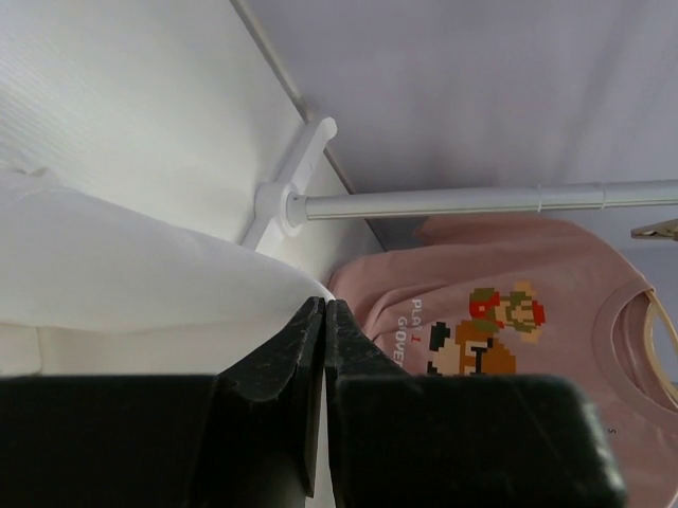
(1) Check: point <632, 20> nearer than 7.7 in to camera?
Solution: no
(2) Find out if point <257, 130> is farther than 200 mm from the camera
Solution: yes
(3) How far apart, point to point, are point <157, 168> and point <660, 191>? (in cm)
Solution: It's about 37.4 cm.
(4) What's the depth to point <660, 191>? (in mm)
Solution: 316 mm.
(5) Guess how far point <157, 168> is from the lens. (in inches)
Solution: About 11.2 in from the camera.
